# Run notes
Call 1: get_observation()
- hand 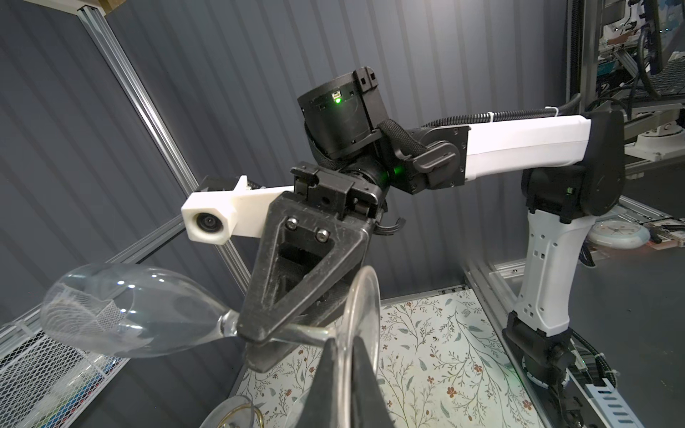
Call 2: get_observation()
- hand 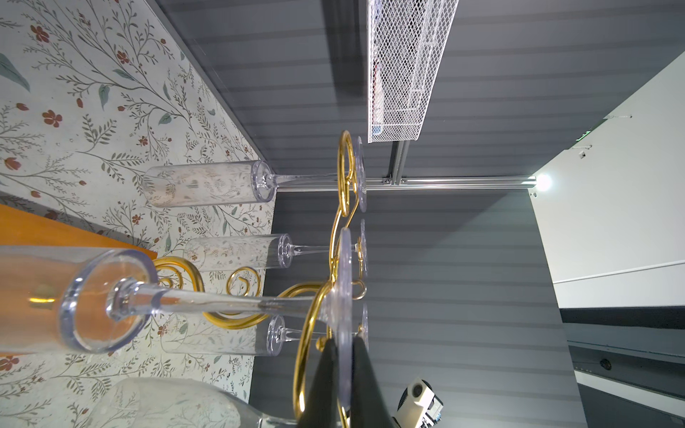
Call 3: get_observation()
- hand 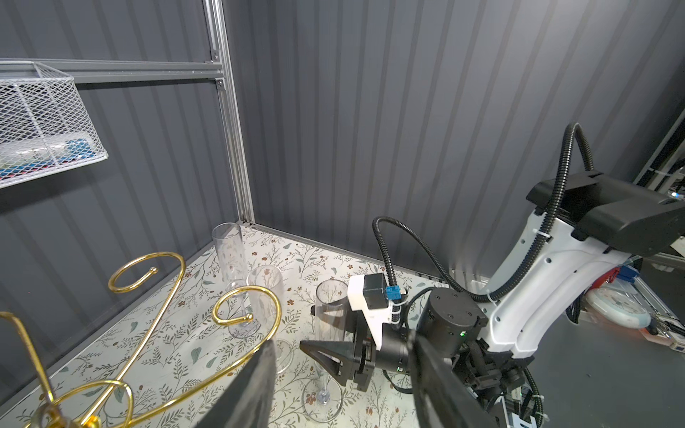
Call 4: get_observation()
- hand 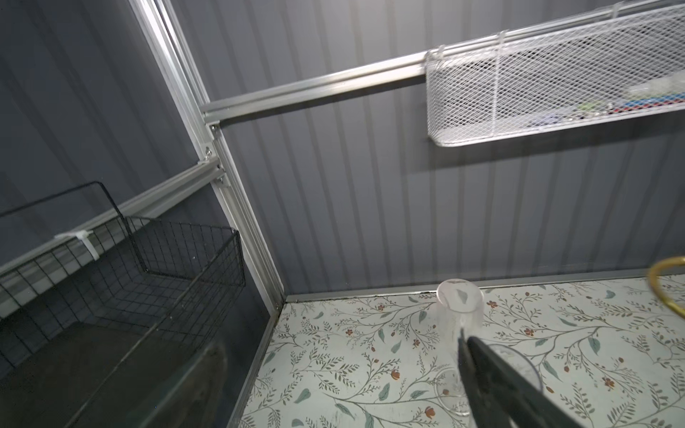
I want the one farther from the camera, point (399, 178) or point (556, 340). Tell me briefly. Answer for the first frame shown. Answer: Point (556, 340), I'd say.
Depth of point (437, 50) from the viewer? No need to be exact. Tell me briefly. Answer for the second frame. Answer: 0.36 metres, roughly.
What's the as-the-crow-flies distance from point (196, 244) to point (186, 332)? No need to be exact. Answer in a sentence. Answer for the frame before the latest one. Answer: The distance is about 0.29 metres.
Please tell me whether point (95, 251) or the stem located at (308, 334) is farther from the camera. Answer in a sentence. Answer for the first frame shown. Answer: It's point (95, 251).
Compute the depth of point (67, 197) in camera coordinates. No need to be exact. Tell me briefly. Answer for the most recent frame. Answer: Somewhere near 0.27 metres.
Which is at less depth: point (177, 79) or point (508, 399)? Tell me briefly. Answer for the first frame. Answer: Point (508, 399), by the look of it.
